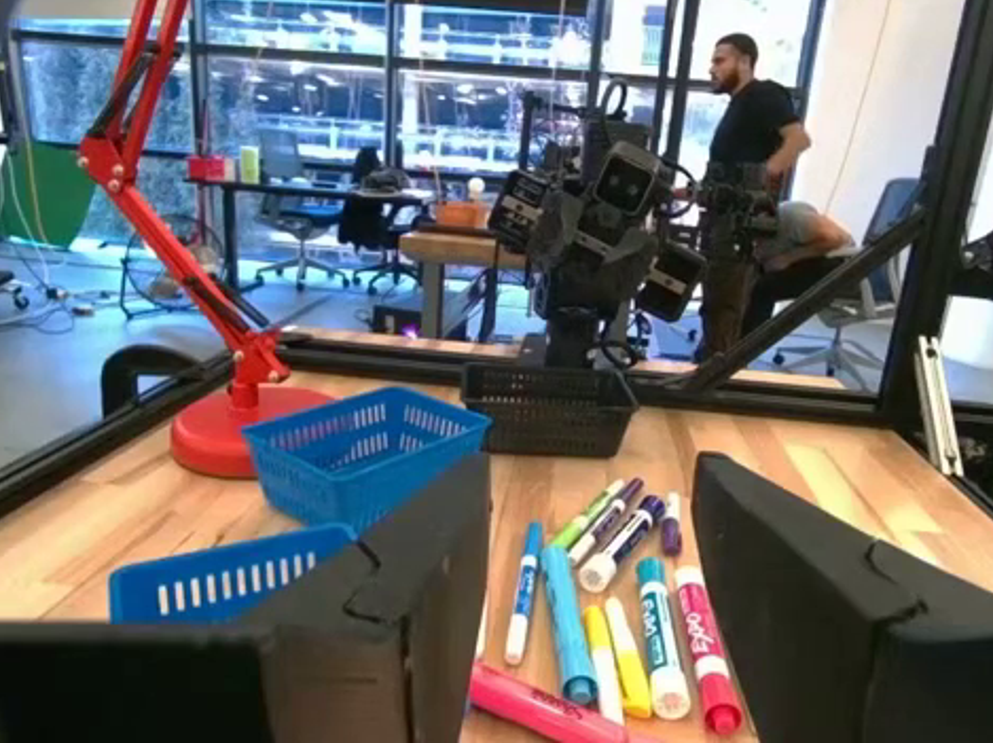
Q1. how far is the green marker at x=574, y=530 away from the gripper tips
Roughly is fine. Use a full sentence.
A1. The separation between the fingertips and the green marker at x=574, y=530 measures 38 cm.

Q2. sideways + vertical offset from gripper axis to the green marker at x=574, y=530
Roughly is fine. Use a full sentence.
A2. The in-plane displacement from the gripper axis to the green marker at x=574, y=530 amounts to 2 cm right and 21 cm down.

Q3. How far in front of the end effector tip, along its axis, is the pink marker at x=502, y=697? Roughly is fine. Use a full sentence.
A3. Depth-wise, along the approach, the pink marker at x=502, y=697 lies in front of the fingers by 15 cm.

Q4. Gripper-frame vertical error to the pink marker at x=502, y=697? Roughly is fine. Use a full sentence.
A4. To line the gripper up with the pink marker at x=502, y=697 in its own frame, it must move 19 cm down.

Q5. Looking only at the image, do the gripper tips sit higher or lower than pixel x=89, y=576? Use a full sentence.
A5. The gripper tips are higher in the image.

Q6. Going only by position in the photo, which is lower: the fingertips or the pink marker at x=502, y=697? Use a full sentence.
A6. The pink marker at x=502, y=697 is lower in the photo.

